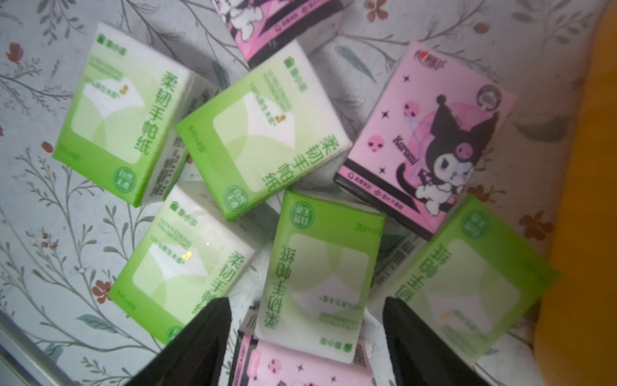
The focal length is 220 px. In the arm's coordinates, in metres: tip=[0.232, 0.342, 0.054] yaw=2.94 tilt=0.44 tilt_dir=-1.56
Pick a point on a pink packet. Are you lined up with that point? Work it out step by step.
Pink packet: pixel (293, 371)
Going straight down, the gripper lands at: (309, 298)
Offset right in the image ≈ -0.008 m
Offset up in the image ≈ -0.037 m
Image right, in the arm's axes = (cos(yaw), sin(yaw)) = (cos(2.94), sin(2.94)) = (-0.980, 0.200)
Image up, in the arm's axes = (-sin(yaw), cos(yaw)) = (-0.200, -0.980)
Move = offset right · image right + offset up · image up = -0.008 · (-0.980, 0.200) + (-0.037) · (-0.200, -0.980) = (0.015, 0.035) m
New position = tip + move = (0.232, 0.342) + (0.015, 0.035) = (0.247, 0.377) m
Distance to move = √(0.015² + 0.035²) = 0.038 m
Lined up (within 0.02 m)? 0.038 ≥ 0.02, so no
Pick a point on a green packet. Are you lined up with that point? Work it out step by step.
Green packet: pixel (320, 267)
Going straight down, the gripper lands at: (309, 298)
Offset right in the image ≈ 0.006 m
Offset up in the image ≈ 0.015 m
Image right, in the arm's axes = (cos(yaw), sin(yaw)) = (cos(2.94), sin(2.94)) = (-0.980, 0.200)
Image up, in the arm's axes = (-sin(yaw), cos(yaw)) = (-0.200, -0.980)
Move = offset right · image right + offset up · image up = 0.006 · (-0.980, 0.200) + 0.015 · (-0.200, -0.980) = (-0.009, -0.013) m
New position = tip + move = (0.232, 0.342) + (-0.009, -0.013) = (0.223, 0.329) m
Distance to move = √((-0.009)² + (-0.013)²) = 0.016 m
Lined up (within 0.02 m)? 0.016 < 0.02, so yes
